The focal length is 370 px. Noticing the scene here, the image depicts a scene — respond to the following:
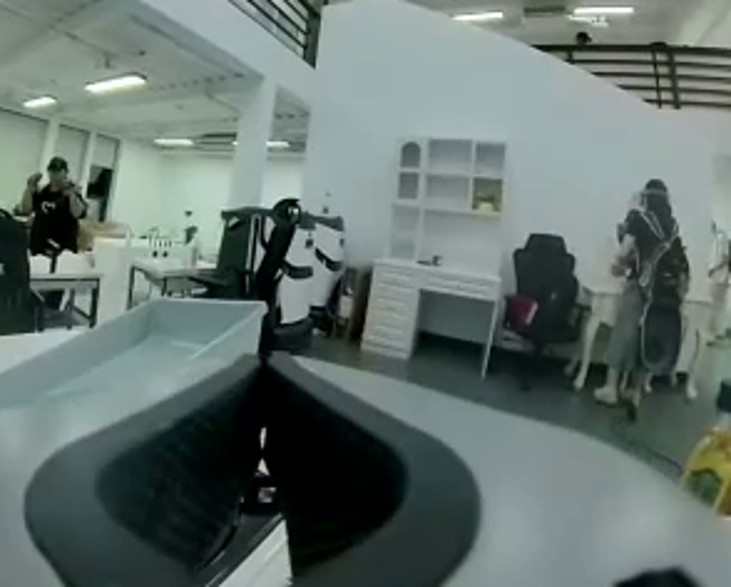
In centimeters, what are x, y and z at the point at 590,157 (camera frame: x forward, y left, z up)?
(298.7, -198.8, 102.9)

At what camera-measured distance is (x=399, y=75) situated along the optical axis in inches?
129.40

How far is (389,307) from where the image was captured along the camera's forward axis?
125.27 inches

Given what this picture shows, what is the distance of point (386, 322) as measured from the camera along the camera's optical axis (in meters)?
3.206

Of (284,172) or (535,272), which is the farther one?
(284,172)

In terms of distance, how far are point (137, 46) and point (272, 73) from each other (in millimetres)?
1370

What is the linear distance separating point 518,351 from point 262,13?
4056mm

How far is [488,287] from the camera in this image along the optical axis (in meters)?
2.948

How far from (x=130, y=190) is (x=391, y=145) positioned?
16.489 feet

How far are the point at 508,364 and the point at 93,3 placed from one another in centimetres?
459.8

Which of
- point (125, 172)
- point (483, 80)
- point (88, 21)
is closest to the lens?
point (88, 21)

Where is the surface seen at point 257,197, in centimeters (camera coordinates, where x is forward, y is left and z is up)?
(320.2, 96.5, 84.1)

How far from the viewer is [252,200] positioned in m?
3.206

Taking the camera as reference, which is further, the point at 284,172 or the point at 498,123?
the point at 284,172

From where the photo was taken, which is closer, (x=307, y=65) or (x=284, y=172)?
(x=307, y=65)

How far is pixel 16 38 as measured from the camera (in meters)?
2.133

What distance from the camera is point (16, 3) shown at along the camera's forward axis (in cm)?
157.6

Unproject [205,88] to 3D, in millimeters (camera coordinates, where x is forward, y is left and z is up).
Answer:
(3400, 1727, 2208)

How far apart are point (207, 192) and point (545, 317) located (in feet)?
19.074

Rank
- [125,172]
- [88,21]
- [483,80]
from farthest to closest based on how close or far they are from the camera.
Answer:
[125,172] > [483,80] > [88,21]

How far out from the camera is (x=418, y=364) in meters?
3.137

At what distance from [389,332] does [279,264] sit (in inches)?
50.17

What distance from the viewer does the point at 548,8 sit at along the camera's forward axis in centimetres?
547.8
